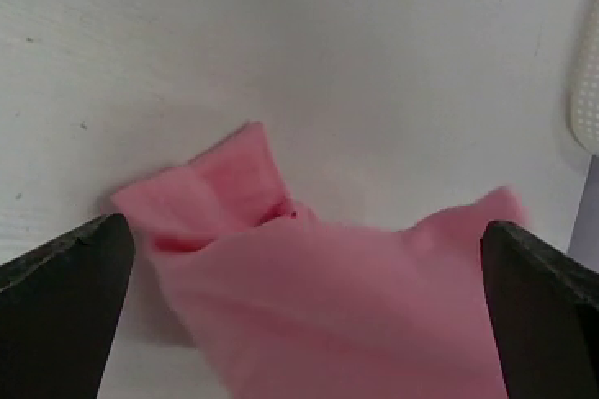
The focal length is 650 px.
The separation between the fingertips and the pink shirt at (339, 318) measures 13 cm.
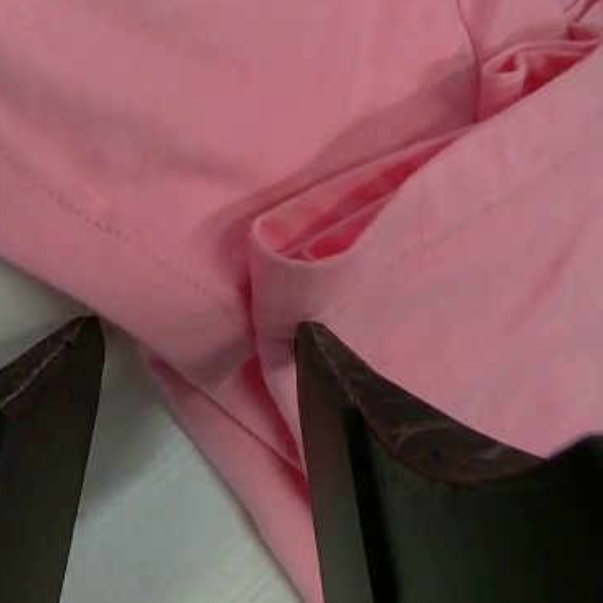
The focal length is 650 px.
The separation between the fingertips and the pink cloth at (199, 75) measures 6 cm.
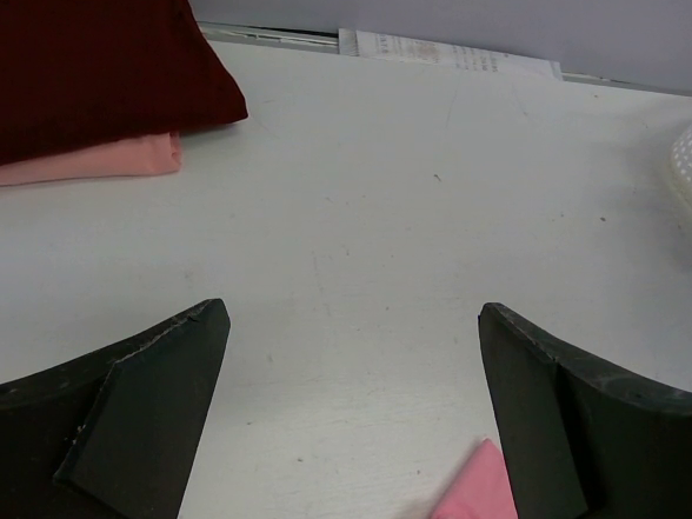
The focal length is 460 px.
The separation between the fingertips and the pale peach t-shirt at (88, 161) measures 35 cm.
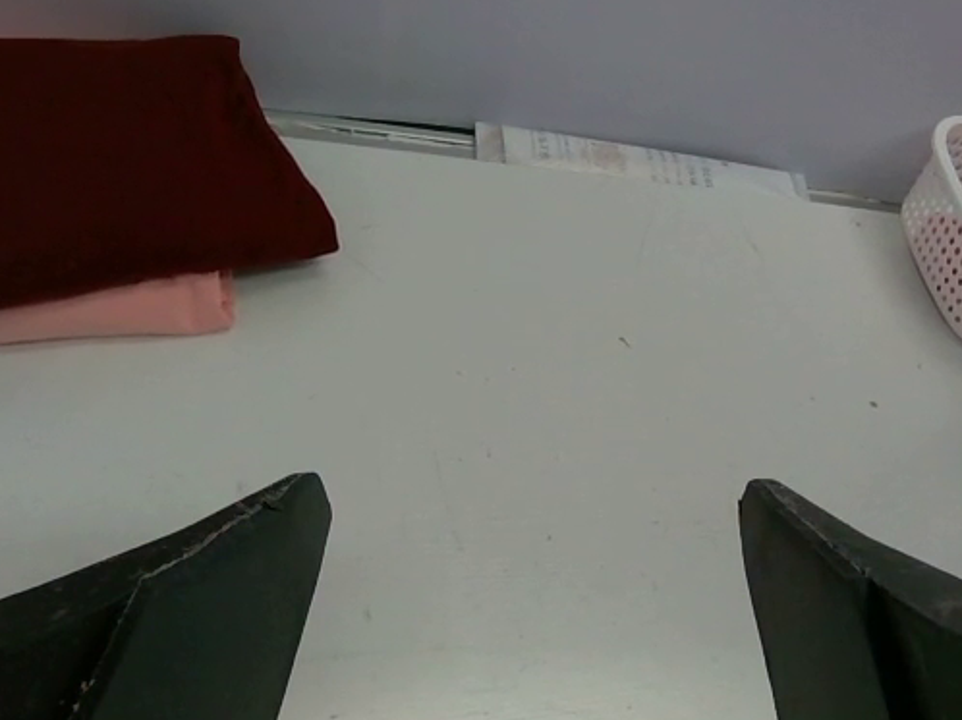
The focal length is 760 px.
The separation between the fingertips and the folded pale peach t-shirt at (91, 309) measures 37 cm.
